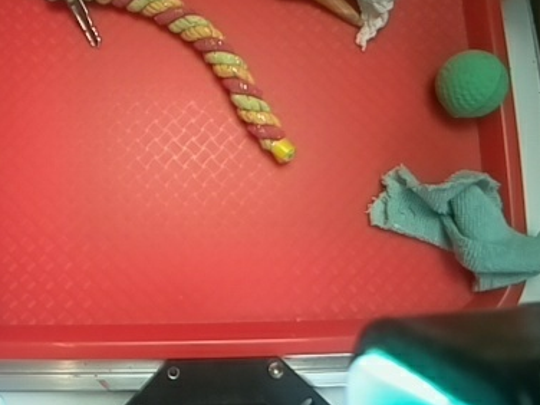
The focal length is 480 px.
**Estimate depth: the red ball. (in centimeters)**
not in view

**Where in the image do you see the nearby round teal-green knitted ball, and how far from the camera (in centimeters)?**
(x=471, y=84), 30.3 cm

**Are the camera and the spot at pixel (x=402, y=52) separated by more than 20 cm?**
yes

**Where in the image do you see the crumpled pale aqua-blue terry cloth, and how far from the camera (in centimeters)?**
(x=471, y=227), 30.2 cm

**I'm wondering how far the spot at pixel (x=173, y=91) is from the spot at pixel (x=76, y=219). (in centimeters)**
approximately 10.2 cm

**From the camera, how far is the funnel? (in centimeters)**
not in frame

